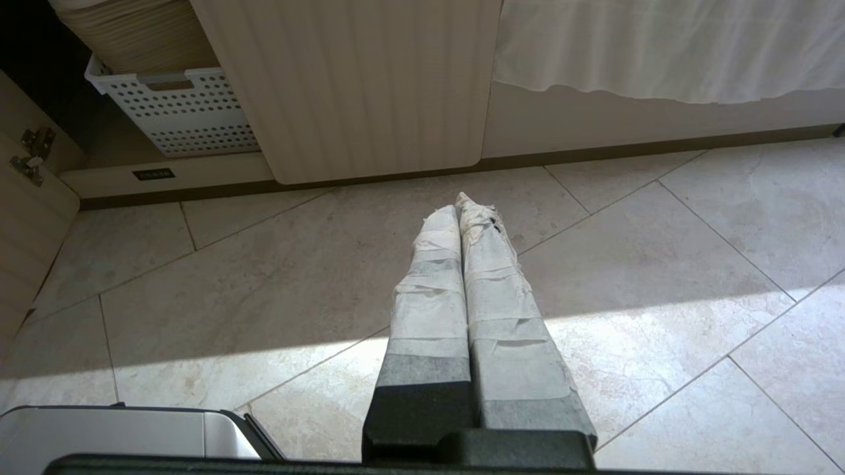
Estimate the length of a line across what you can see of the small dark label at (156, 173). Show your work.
True size: about 6.9 cm
Opposite edges: (135, 176), (172, 172)
Apparent size = sqrt((172 - 135)^2 + (176 - 172)^2) = 37 px
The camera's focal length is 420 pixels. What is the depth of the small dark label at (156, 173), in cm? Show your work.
Depth = focal length * true size / apparent size = 420 * 6.9 / 37 = 78.3 cm
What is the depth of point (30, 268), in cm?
71.9
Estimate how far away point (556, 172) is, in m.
0.899
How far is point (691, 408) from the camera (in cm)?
63.6
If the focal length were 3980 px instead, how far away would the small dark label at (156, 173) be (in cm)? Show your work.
Depth = focal length * true size / apparent size = 3980 * 6.9 / 37 = 742.2 cm
